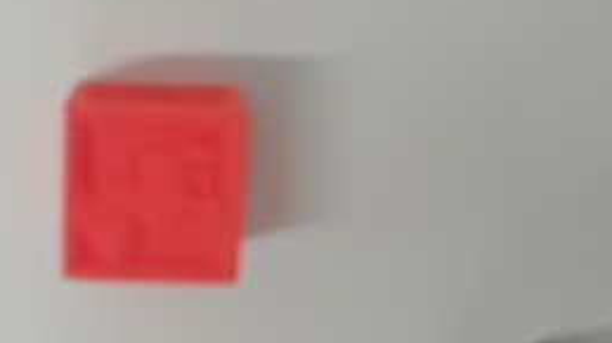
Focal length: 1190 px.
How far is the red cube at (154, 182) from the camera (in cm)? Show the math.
Actual size ≈ 5.2 cm
Edge pixels: (67, 180), (242, 185)
Apparent size = √((242 - 67)² + (185 - 180)²) = 175 px
Distance from the camera = focal length · actual size / apparent size = 1190 · 5.2 / 175 = 35.4 cm
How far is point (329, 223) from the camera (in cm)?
41.0
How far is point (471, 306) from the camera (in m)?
0.417
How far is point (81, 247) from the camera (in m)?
0.362
